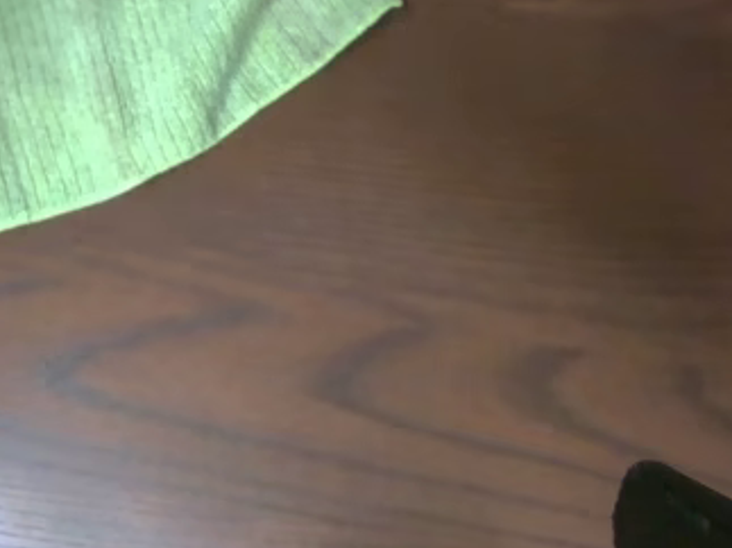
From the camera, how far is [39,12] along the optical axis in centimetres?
38.1

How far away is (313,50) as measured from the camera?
391 millimetres

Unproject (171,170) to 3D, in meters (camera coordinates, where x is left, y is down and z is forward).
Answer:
(0.102, -0.054, 0.374)

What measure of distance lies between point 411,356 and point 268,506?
10.0 cm

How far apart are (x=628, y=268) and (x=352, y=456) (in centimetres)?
16.6

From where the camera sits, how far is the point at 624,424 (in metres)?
0.375

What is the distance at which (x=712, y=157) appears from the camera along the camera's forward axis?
1.321 ft

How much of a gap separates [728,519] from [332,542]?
0.959 ft

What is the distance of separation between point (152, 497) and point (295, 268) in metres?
0.132

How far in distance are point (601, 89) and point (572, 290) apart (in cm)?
10.9

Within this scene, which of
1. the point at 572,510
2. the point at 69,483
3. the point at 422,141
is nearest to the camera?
the point at 69,483

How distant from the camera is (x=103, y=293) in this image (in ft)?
1.180

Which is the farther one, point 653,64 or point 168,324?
point 653,64

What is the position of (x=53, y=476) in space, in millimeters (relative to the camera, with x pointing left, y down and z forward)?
(152, 99, 343)

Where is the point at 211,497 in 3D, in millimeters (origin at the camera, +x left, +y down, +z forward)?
(74, 107, 349)

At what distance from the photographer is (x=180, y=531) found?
1.131 ft

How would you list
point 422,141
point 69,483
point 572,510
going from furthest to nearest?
point 422,141, point 572,510, point 69,483

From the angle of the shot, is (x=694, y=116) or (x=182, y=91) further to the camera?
(x=694, y=116)

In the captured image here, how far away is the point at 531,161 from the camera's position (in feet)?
1.290

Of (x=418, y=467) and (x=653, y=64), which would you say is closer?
(x=418, y=467)

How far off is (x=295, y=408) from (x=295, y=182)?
0.115 m

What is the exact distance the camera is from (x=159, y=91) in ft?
1.212

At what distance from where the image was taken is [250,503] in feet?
1.150
